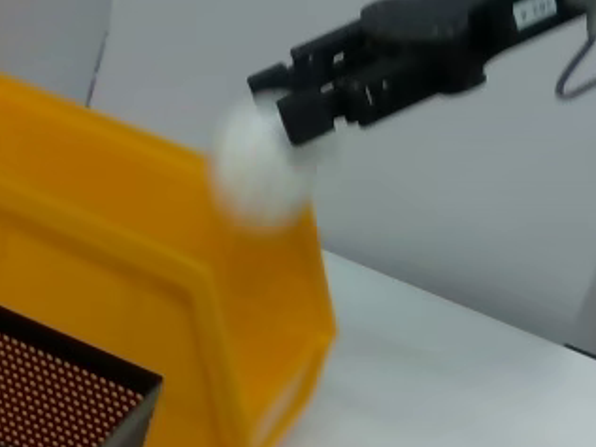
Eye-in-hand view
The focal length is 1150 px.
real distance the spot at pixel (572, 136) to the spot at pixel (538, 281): 0.109 m
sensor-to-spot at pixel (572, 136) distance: 0.824 m
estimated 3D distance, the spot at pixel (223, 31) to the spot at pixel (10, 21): 0.188 m
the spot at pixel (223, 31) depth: 0.862 m
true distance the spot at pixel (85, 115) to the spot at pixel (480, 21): 0.204 m
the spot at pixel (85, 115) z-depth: 0.564 m
